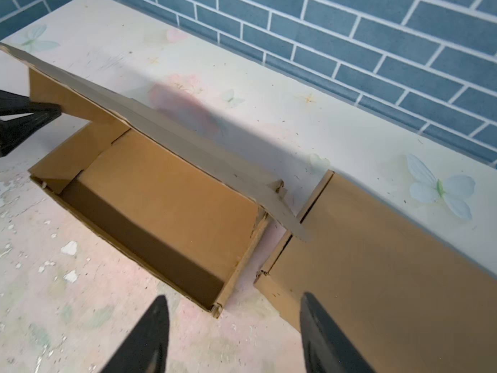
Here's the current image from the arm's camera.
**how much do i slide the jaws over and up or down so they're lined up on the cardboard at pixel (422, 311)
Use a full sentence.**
Relative to where the gripper currently aims, the cardboard at pixel (422, 311) lies 20.2 centimetres to the right and 15.1 centimetres down.

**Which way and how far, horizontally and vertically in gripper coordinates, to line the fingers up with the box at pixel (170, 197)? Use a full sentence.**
Aligning the claw with the box at pixel (170, 197) in the end effector's frame takes 8.3 centimetres to the left and 10.8 centimetres down.

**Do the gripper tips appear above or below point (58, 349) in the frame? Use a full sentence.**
In the frame, the gripper tips are above point (58, 349).

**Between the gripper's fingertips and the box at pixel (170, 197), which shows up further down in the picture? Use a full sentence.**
The gripper's fingertips are further down in the picture.

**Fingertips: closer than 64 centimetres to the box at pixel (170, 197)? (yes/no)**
Yes.

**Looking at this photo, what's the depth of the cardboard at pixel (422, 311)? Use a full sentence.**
The distance from the camera to the cardboard at pixel (422, 311) is 25.3 centimetres.

